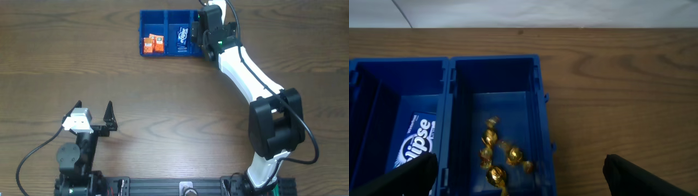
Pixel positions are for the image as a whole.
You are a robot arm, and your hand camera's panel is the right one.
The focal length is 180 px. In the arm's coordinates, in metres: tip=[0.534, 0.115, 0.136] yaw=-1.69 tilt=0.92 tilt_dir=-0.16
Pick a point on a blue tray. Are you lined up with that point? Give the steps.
Blue tray: pixel (495, 62)
Where the gripper would land if it went straight down: (516, 168)
Error right in the picture ≈ -0.030 m
Error up in the picture ≈ 0.108 m
Picture right, in the arm's axes = (cos(yaw), sin(yaw)) = (cos(-1.69), sin(-1.69)) = (-0.119, -0.993)
Picture up, in the arm's axes = (-sin(yaw), cos(yaw)) = (0.993, -0.119)
Move = error right * picture right + error up * picture up = -0.030 * (-0.119, -0.993) + 0.108 * (0.993, -0.119) = (0.111, 0.017) m
New position = tip + move = (0.534, 0.115) + (0.111, 0.017) = (0.645, 0.132) m
Length of the move = sqrt(0.111^2 + 0.017^2) = 0.112 m
Lined up (within 0.02 m)? 0.112 >= 0.02, so no
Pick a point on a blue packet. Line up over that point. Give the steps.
Blue packet: pixel (410, 146)
Where the gripper would land if it went straight down: (516, 168)
Error right in the picture ≈ -0.111 m
Error up in the picture ≈ 0.015 m
Picture right, in the arm's axes = (cos(yaw), sin(yaw)) = (cos(-1.69), sin(-1.69)) = (-0.119, -0.993)
Picture up, in the arm's axes = (-sin(yaw), cos(yaw)) = (0.993, -0.119)
Move = error right * picture right + error up * picture up = -0.111 * (-0.119, -0.993) + 0.015 * (0.993, -0.119) = (0.028, 0.108) m
New position = tip + move = (0.534, 0.115) + (0.028, 0.108) = (0.562, 0.223) m
Length of the move = sqrt(0.028^2 + 0.108^2) = 0.112 m
Already lined up (within 0.02 m)? 0.112 >= 0.02, so no
